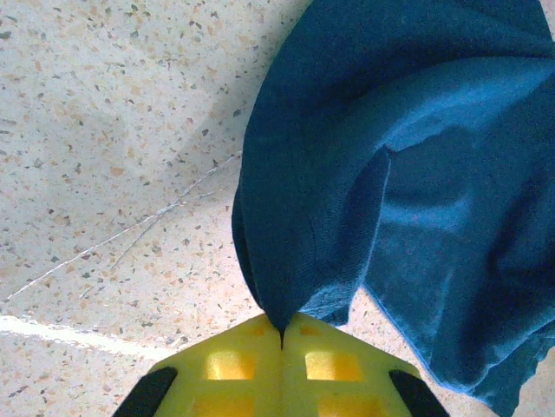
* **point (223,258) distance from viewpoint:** 17.6 centimeters
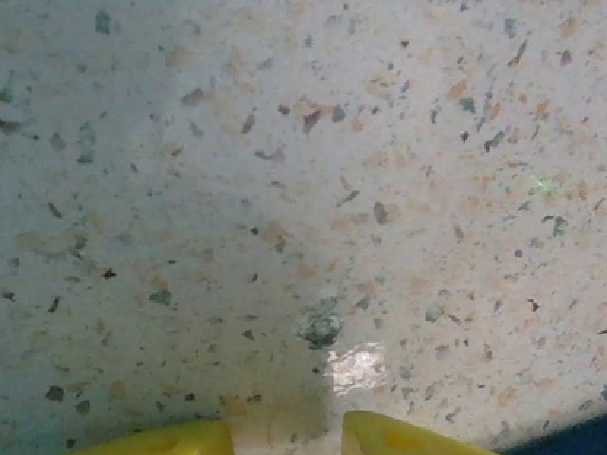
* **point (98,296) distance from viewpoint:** 7.5 centimeters
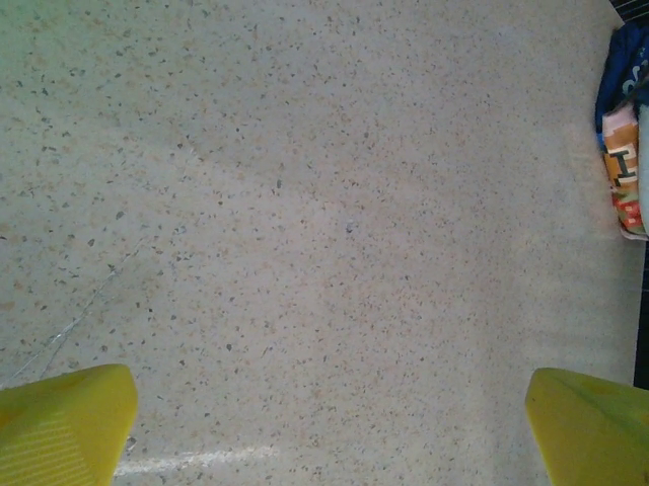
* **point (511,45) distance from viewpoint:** 41.0 centimeters
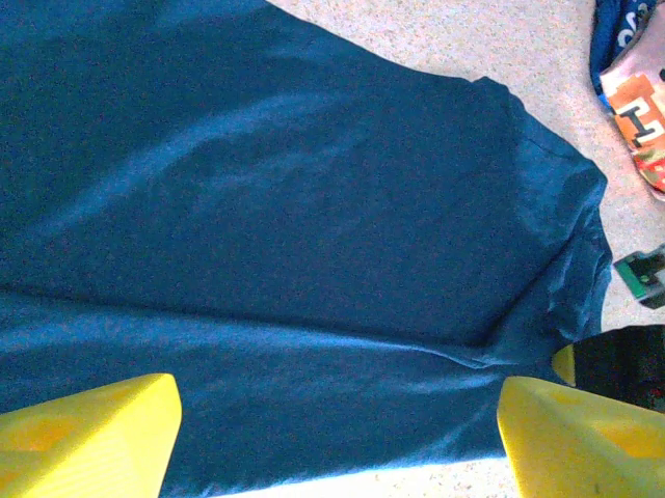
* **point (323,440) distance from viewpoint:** 27.0 centimeters
